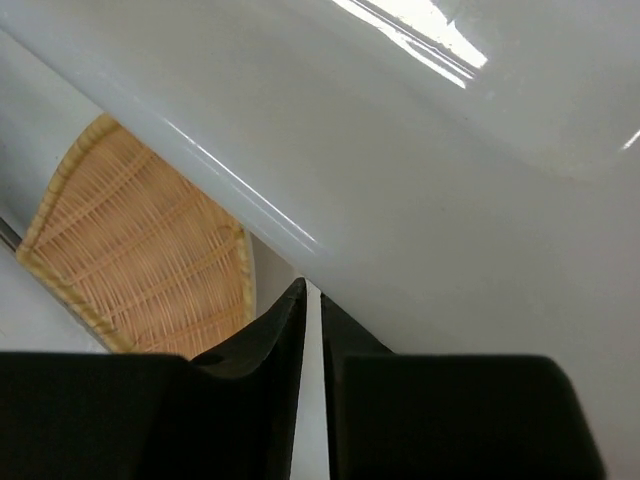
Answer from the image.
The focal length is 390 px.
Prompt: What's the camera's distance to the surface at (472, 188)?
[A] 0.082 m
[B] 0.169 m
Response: [B]

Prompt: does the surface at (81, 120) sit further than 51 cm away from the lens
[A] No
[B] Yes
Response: [A]

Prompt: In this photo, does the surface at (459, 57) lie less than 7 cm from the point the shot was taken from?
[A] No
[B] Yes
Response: [A]

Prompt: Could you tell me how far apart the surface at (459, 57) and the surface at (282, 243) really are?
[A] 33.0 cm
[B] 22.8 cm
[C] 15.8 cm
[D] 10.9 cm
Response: [D]

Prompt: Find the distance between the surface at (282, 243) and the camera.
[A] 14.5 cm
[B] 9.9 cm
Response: [A]

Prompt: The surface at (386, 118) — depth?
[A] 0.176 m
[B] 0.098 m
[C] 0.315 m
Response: [A]

